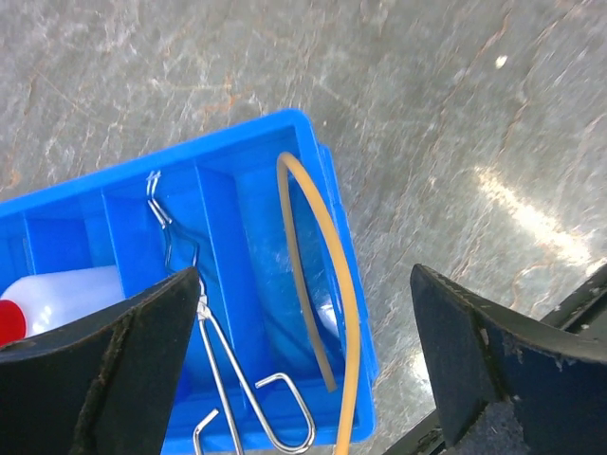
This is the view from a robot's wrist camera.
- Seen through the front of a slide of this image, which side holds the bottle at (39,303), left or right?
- left
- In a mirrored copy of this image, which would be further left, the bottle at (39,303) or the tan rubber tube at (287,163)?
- the tan rubber tube
